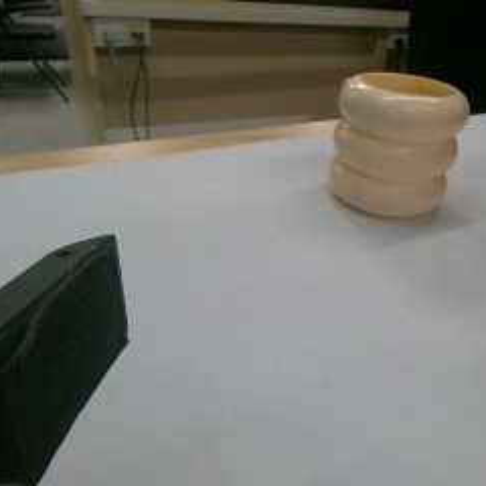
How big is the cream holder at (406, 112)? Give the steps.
Real size ≈ 9.8 cm
Edges: (334, 137), (457, 153)
Size in pixels = √((457 − 334)² + (153 − 137)²) = 124 px
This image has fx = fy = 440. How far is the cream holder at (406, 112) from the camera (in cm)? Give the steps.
Depth = focal length × real size ÷ size in pixels = 440 × 9.8 ÷ 124 = 34.8 cm
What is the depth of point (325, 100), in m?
1.791
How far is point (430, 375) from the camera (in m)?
0.226
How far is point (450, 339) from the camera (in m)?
0.250
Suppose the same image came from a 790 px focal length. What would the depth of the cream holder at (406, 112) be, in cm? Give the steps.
Depth = focal length × real size ÷ size in pixels = 790 × 9.8 ÷ 124 = 62.4 cm
